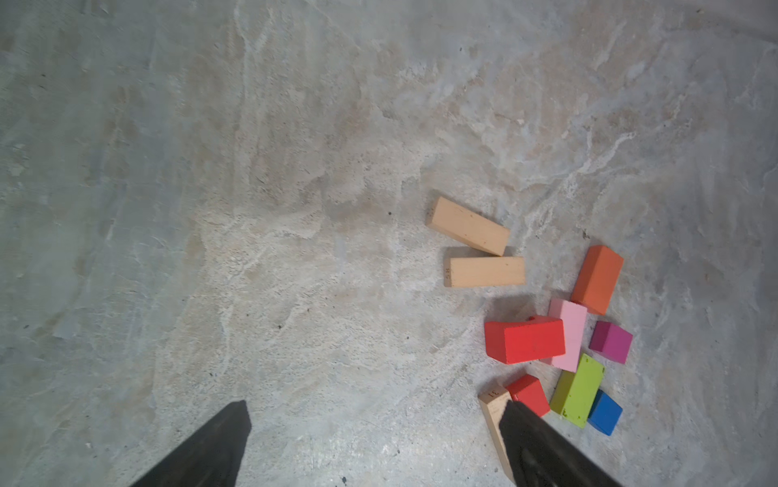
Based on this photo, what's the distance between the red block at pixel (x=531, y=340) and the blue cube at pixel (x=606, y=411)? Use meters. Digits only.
0.121
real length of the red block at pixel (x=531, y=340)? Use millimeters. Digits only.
68
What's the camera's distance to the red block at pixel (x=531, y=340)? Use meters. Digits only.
0.234
